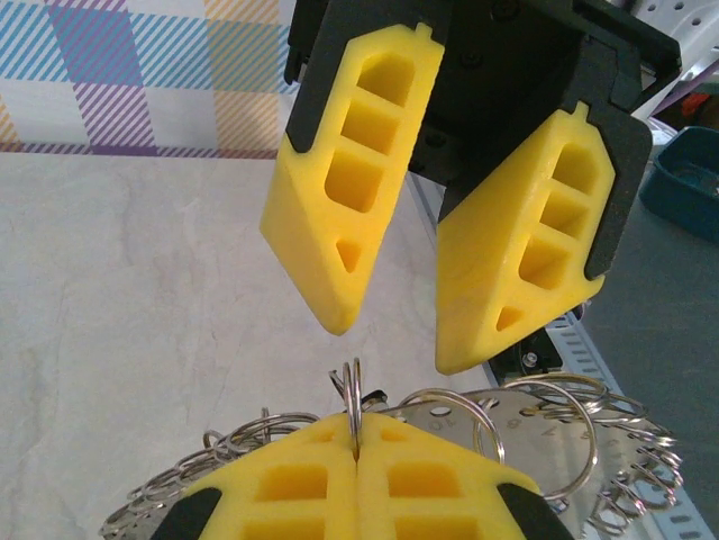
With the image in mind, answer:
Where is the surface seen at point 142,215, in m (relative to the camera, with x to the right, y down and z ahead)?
(-0.244, -0.065, 0.508)

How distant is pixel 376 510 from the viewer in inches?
2.29

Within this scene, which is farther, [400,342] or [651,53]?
[400,342]

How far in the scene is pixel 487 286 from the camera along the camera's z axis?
9.7 cm

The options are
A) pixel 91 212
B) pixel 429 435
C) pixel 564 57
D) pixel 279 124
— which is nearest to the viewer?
pixel 429 435

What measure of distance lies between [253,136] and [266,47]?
127 millimetres

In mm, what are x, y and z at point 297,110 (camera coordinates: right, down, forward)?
(-11, -31, 85)

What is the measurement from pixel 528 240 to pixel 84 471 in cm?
34.5

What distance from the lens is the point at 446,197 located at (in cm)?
15.1

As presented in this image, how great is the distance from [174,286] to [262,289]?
8.6 cm

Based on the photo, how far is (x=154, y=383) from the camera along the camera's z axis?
1.192 ft

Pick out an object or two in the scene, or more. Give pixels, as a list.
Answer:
- keyring (355, 394)
- teal bin (688, 180)

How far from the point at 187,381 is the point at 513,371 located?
290mm

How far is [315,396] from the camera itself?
0.372 meters

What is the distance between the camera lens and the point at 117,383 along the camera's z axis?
0.358 metres

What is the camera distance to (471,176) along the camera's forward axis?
136 millimetres

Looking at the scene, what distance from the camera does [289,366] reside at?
15.35 inches
